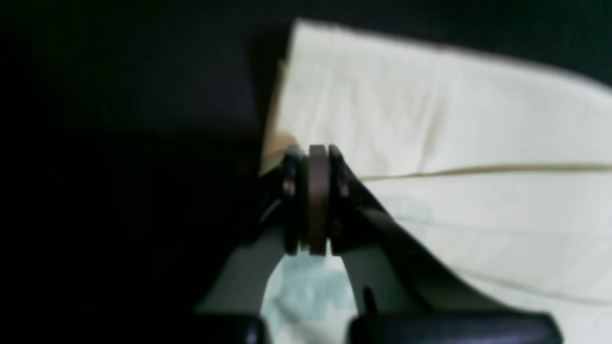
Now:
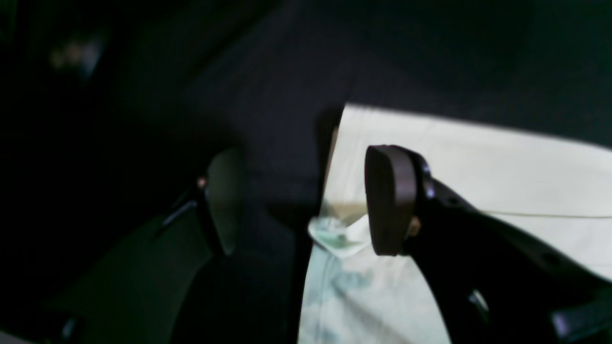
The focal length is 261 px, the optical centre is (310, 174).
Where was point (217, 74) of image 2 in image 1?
out of view
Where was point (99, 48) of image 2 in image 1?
out of view
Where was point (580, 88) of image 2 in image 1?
out of view
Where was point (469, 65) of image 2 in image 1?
out of view
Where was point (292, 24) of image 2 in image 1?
out of view
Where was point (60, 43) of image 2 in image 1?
out of view
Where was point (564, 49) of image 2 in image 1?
out of view
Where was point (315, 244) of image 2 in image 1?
hidden
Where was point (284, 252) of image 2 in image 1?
hidden
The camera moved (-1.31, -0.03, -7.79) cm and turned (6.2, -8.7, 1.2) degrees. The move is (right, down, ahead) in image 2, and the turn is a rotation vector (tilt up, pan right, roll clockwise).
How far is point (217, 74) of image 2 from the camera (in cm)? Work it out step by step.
Match in image 1: out of view, so can't triangulate
Depth by eye ≈ 23.4 cm
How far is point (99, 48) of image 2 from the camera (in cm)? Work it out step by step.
Match in image 1: out of view, so can't triangulate
Depth by eye ≈ 24.1 cm
